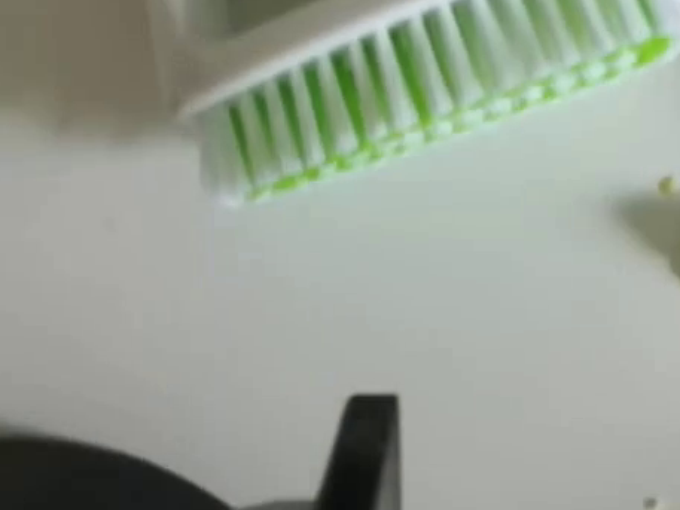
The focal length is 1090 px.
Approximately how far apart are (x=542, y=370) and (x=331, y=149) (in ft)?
0.251

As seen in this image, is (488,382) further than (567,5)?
Yes

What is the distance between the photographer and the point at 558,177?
0.240m

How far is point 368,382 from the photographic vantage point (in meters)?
0.256

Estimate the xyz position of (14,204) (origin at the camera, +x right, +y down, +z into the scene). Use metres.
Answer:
(-0.073, -0.011, 0.262)

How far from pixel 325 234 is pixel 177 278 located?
0.036 m

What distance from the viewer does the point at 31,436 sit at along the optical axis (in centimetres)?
27.2

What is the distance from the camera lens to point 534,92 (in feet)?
0.698

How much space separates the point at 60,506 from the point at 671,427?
13.7 centimetres

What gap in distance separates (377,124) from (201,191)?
2.39 inches

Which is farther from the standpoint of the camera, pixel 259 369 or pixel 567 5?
pixel 259 369

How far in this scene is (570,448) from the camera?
25.1cm

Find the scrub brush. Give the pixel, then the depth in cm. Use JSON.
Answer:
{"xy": [456, 58], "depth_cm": 20.3}

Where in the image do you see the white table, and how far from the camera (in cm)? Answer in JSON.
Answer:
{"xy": [478, 327], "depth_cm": 24.9}

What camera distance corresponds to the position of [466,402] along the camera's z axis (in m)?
0.253

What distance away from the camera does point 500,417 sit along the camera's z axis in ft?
0.828

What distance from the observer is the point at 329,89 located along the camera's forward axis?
21.2cm

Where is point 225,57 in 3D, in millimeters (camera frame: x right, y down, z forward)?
(-21, -38, 216)
